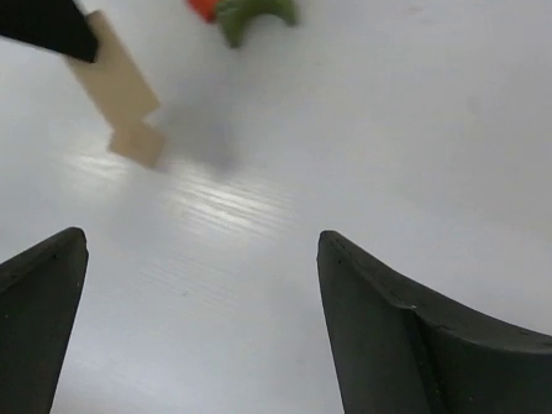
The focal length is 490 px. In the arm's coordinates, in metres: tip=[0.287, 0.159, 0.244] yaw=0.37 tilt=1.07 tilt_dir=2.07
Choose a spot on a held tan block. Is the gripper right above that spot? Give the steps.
Held tan block: at (115, 80)
Going straight down, the gripper lands at: (285, 256)
Gap right in the picture ≈ -0.070 m
Gap up in the picture ≈ 0.090 m
Picture right, in the arm's axes = (cos(yaw), sin(yaw)) = (cos(0.37), sin(0.37)) = (0.932, 0.362)
Picture up, in the arm's axes = (-sin(yaw), cos(yaw)) = (-0.362, 0.932)
Move = gap right × picture right + gap up × picture up = -0.070 × (0.932, 0.362) + 0.090 × (-0.362, 0.932) = (-0.098, 0.059) m
New position = tip + move = (0.287, 0.159) + (-0.098, 0.059) = (0.189, 0.218) m
Length of the move = √((-0.098)² + 0.059²) = 0.114 m
Lined up (within 0.02 m)? 0.114 ≥ 0.02, so no
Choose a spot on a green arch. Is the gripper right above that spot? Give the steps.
Green arch: at (255, 8)
Going straight down, the gripper lands at: (285, 256)
Gap right in the picture ≈ -0.017 m
Gap up in the picture ≈ 0.195 m
Picture right, in the arm's axes = (cos(yaw), sin(yaw)) = (cos(0.37), sin(0.37)) = (0.932, 0.362)
Picture up, in the arm's axes = (-sin(yaw), cos(yaw)) = (-0.362, 0.932)
Move = gap right × picture right + gap up × picture up = -0.017 × (0.932, 0.362) + 0.195 × (-0.362, 0.932) = (-0.086, 0.176) m
New position = tip + move = (0.287, 0.159) + (-0.086, 0.176) = (0.201, 0.335) m
Length of the move = √((-0.086)² + 0.176²) = 0.196 m
Lined up (within 0.02 m)? 0.196 ≥ 0.02, so no
